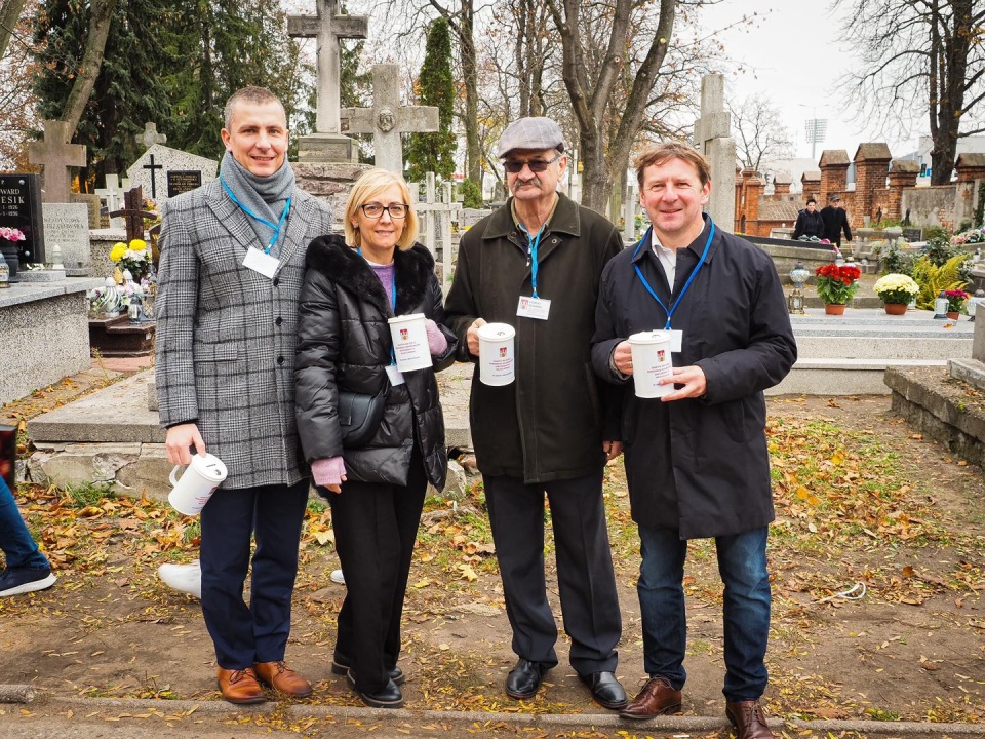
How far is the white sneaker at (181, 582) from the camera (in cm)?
403.1
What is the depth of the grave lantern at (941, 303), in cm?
1026.6
